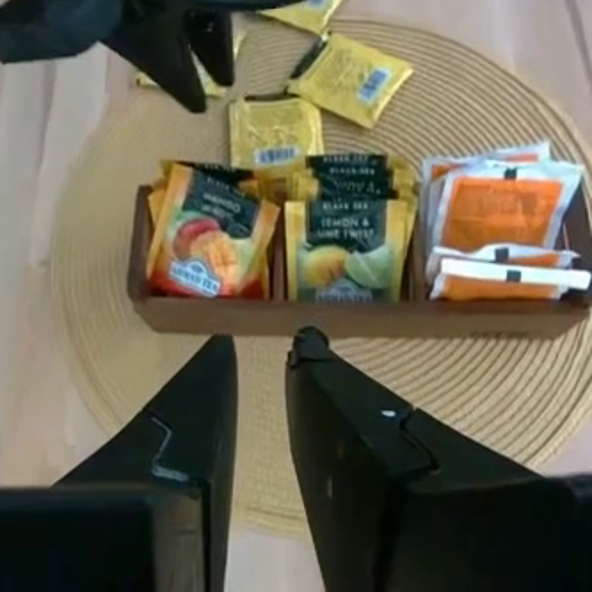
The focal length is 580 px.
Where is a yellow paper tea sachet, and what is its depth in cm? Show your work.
Position in the image: (351, 77)
Edge pixels: (304, 57), (391, 97)
Size in pixels = √((391 - 304)² + (97 - 57)²) = 96 px
True size ≈ 7.3 cm
Distance from the camera = focal length × true size / size in pixels = 580 × 7.3 / 96 = 44.1 cm
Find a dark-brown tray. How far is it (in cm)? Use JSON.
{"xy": [418, 317], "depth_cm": 31.4}
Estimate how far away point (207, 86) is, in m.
0.442
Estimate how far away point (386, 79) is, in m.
0.411
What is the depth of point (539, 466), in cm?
31.2
